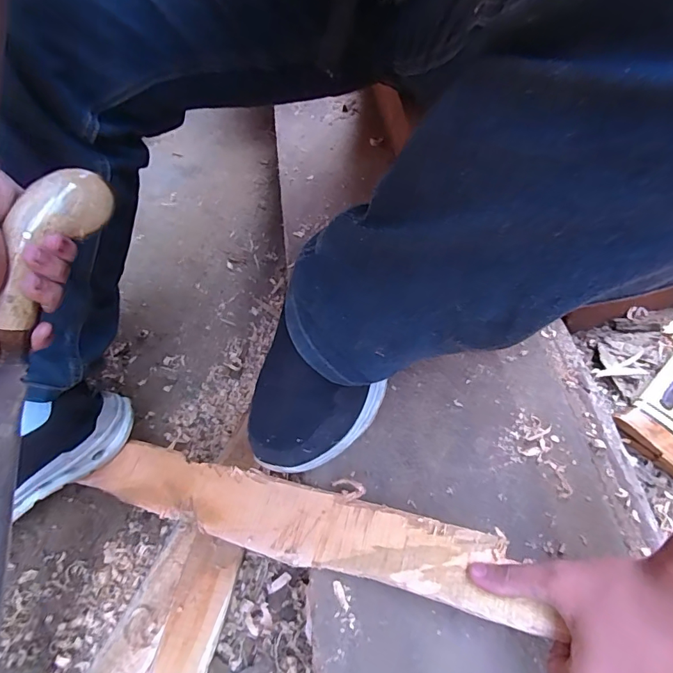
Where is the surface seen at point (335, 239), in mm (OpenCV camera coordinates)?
(-1, -77, 346)

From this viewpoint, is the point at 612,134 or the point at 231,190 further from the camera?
the point at 231,190

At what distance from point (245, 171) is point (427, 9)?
25.45 inches

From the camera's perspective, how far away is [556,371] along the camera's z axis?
46.5 centimetres

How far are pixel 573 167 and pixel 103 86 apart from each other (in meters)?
0.367

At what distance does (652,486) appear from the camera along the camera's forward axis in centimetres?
46.6

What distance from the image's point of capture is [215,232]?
2.587 ft

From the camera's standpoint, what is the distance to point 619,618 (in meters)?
0.237

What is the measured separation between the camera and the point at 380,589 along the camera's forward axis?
0.350 metres

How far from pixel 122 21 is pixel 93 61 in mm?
39

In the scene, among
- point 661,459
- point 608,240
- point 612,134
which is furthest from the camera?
point 661,459

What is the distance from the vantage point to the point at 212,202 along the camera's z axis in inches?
32.21

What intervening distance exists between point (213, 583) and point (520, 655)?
1.064ft

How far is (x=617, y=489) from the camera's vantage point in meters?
0.389

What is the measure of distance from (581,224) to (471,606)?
0.259 m

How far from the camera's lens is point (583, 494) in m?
0.382

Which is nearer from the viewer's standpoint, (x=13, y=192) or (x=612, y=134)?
(x=612, y=134)

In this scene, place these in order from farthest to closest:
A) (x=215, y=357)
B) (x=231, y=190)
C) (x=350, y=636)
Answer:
(x=231, y=190) → (x=215, y=357) → (x=350, y=636)

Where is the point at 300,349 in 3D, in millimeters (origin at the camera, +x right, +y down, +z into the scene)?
(-33, 11, 391)

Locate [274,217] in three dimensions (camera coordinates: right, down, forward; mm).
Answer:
(-123, -232, 850)

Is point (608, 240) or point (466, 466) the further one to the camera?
point (466, 466)

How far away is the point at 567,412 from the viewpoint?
0.432 meters

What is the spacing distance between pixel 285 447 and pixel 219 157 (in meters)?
0.702
